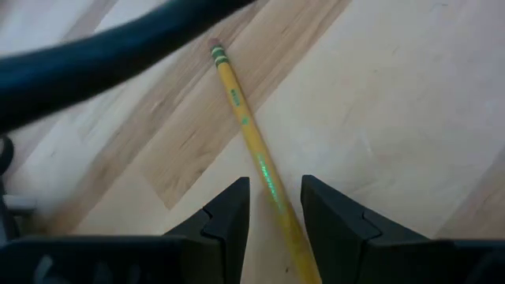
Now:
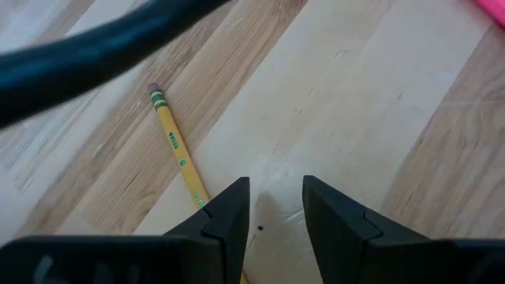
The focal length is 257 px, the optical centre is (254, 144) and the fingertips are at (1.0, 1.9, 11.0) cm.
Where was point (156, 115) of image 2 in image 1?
[217, 72]
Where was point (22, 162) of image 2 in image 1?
[84, 114]
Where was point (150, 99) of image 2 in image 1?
[210, 55]
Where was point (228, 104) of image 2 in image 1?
[295, 64]
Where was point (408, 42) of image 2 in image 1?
out of view
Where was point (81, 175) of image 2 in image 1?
[138, 131]
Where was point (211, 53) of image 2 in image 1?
[279, 8]
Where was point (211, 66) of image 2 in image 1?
[278, 22]
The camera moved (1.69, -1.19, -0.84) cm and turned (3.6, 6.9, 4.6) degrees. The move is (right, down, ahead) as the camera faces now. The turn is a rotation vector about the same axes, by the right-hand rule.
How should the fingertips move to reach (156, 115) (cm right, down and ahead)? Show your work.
In image 1: (217, 72)
Lens distortion: small
Without the rotation = (217, 72) rotated by (-3.6, -6.9, -4.6) degrees = (180, 92)
Disparity in x = 180 - 156 = 24 px
Pixels from centre = 180 - 254 = -74 px
Depth = (focal length * move right - pixels from centre * move ahead) / disparity = (257 * 1.69 - (-74) * (-0.84)) / 24 = (434.33 - 62.16) / 24 = 372.17 / 24 = 15.5 cm
Right of the camera = (x - centre x) * depth / focal length = (156 - 254) * 15.5 / 257 = -5.9 cm
Down from the camera = (y - centre y) * depth / focal length = (115 - 144) * 15.5 / 257 = -1.7 cm
Offset = (right, down, depth) - fingertips = (-5.9, -1.7, 15.5) - (1.0, 1.9, 11.0) = (-6.9, -3.6, 4.5) cm
Would the fingertips close on that exact spot? no
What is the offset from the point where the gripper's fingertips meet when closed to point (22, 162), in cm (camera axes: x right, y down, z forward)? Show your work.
In image 1: (84, 114)
Lens distortion: small
Without the rotation = (84, 114) rotated by (-3.6, -6.9, -4.6) degrees = (35, 144)
Disparity in y = 144 - 162 = -18 px
Pixels from centre = 144 - 144 = 0 px
Depth = (focal length * move down - pixels from centre * move ahead) / disparity = (257 * (-1.19) - 0 * (-0.84)) / (-18) = (-305.83 - 0) / (-18) = -305.83 / (-18) = 17.0 cm
Right of the camera ≈ -15.6 cm
Down from the camera ≈ 1.2 cm
Offset = (right, down, depth) - fingertips = (-15.6, 1.2, 17.0) - (1.0, 1.9, 11.0) = (-16.6, -0.7, 6.0) cm
Would the fingertips close on that exact spot? no
